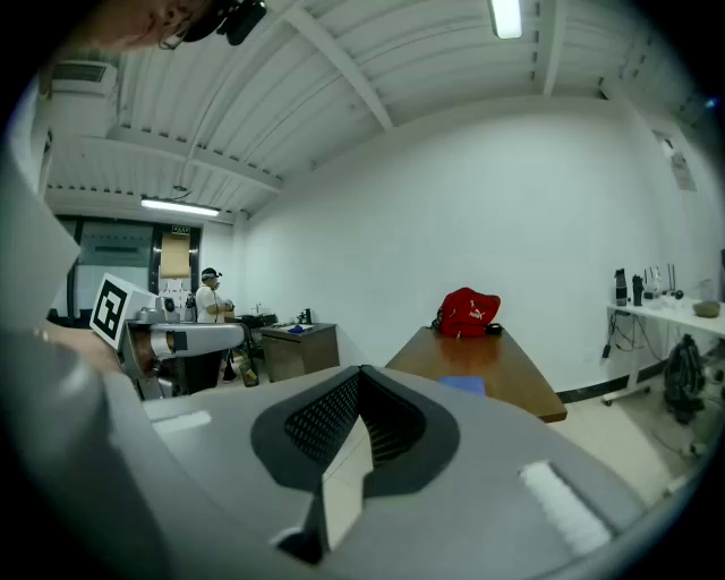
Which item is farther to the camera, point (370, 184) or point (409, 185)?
point (370, 184)

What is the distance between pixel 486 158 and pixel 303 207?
2.085 meters

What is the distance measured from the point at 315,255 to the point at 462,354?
1.749 meters

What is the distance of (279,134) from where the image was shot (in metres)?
1.486

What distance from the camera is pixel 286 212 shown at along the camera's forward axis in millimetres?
2289

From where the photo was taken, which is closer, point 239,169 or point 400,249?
point 400,249

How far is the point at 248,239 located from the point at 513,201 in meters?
3.923

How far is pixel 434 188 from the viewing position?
125.6 centimetres

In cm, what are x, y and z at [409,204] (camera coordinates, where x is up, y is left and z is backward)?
(69.3, -39.7, -137.1)

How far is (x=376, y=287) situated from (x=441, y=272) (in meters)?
0.575

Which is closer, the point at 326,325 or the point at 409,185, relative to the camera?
the point at 409,185

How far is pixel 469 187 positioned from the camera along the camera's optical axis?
1115 mm

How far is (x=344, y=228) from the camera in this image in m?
1.725

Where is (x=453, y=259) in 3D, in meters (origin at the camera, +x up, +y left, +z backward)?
(0.190, -0.685, -1.206)

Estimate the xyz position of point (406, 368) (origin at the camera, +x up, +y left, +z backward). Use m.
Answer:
(-0.349, -0.178, -0.661)

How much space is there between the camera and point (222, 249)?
2.926 meters

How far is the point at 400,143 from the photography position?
138.8cm

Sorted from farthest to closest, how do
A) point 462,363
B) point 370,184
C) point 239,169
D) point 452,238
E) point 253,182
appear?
1. point 253,182
2. point 239,169
3. point 370,184
4. point 452,238
5. point 462,363

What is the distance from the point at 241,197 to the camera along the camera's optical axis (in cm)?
255.2

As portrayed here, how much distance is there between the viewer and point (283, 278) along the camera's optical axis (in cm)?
228.2

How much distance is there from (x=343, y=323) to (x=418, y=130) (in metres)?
2.087

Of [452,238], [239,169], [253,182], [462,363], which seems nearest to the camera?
[462,363]

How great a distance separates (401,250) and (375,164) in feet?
3.137
